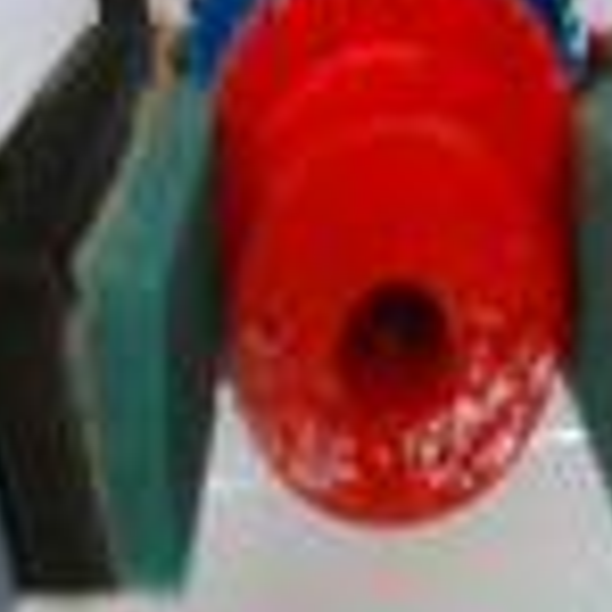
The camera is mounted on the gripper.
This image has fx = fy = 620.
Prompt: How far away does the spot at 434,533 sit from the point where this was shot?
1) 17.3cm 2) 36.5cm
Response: 2)

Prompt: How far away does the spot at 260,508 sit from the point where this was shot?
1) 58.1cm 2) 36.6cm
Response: 2)

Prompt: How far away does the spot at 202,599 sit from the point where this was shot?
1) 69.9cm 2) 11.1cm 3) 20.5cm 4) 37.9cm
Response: 4)

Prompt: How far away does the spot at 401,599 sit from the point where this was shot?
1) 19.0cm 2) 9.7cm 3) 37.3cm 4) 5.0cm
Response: 3)

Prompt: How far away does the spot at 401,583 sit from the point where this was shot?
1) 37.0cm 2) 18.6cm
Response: 1)

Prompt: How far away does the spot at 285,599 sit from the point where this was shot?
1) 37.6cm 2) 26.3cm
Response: 1)

